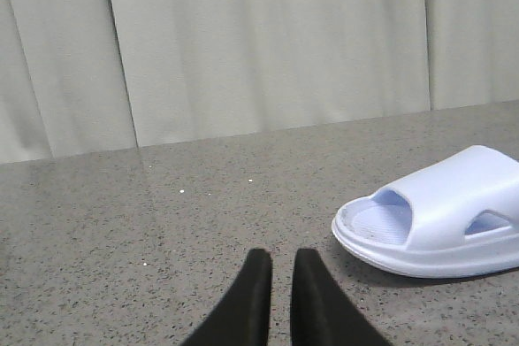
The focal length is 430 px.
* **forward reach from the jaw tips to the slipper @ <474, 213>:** 5.5 inches.
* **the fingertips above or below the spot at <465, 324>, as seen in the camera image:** Above.
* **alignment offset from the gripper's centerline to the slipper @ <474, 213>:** 4.7 inches right / 2.2 inches down.
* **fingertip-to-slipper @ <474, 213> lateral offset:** 4.7 inches right.
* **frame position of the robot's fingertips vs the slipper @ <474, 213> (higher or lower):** Lower.
